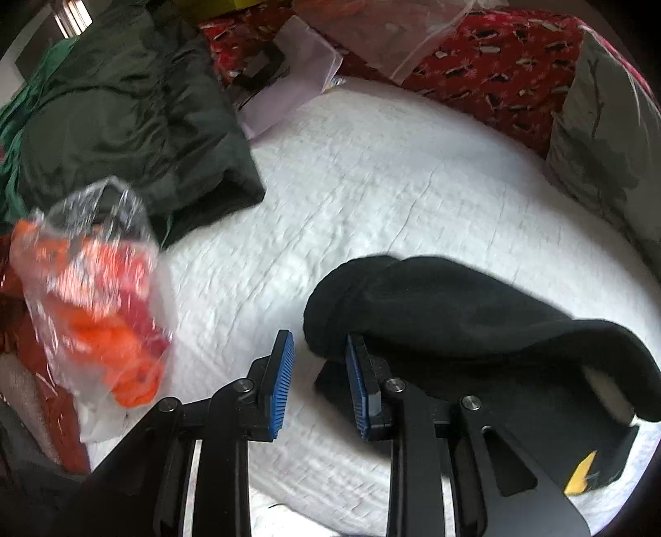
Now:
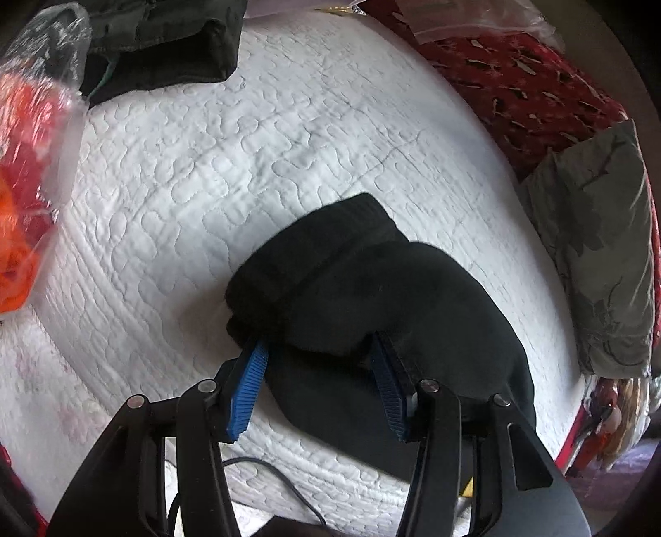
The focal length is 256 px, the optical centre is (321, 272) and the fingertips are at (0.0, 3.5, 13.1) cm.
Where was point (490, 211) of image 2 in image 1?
[521, 214]
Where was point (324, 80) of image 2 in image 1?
[337, 169]
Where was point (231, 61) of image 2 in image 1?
[259, 187]
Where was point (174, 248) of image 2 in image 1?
[266, 344]
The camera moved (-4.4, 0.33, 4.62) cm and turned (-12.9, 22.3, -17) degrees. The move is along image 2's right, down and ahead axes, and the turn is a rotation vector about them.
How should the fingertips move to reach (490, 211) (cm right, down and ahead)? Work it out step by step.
In image 1: (521, 214)
Lens distortion: too large to triangulate
Estimated depth ≈ 24.6 cm
Right of the camera ≈ 20.0 cm
Down from the camera ≈ -7.2 cm
From the fingertips = (right, down, depth) − fingertips = (20.0, -7.2, 24.6) − (0.0, 3.5, 13.1) = (20.0, -10.7, 11.5) cm
Would closing now pinch that exact spot? no
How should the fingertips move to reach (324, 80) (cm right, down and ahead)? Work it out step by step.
In image 1: (337, 169)
Lens distortion: noticeable, but triangulation still works here
Corrected for the turn = (337, 169) rotated by (12.9, -22.3, 17) degrees = (276, 85)
Parallax in x = 276 − 324 = -48 px
Pixels from centre = 276 − 321 = -45 px
Depth = (focal length × move right − pixels from centre × move ahead) / parallax = (256 × (-4.4) − (-45) × 4.62) / (-48) = (-1126.4 − (-207.9)) / (-48) = -918.5 / (-48) = 19.1 cm
Right of the camera ≈ 0.4 cm
Down from the camera ≈ -18.1 cm
From the fingertips = (right, down, depth) − fingertips = (0.4, -18.1, 19.1) − (0.0, 3.5, 13.1) = (0.4, -21.6, 6.0) cm
Would closing now pinch that exact spot? no
